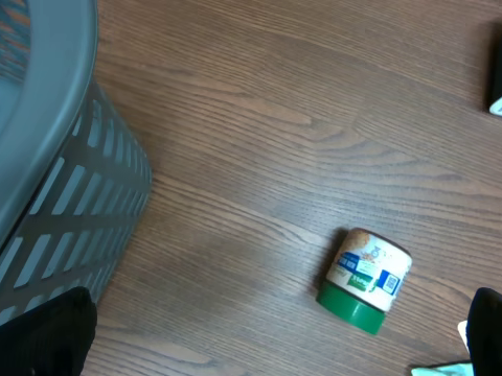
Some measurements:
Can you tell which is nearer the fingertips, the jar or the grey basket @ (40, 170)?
The grey basket.
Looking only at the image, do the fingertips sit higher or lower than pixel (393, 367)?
Higher.
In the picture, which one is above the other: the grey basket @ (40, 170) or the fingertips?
The grey basket @ (40, 170).
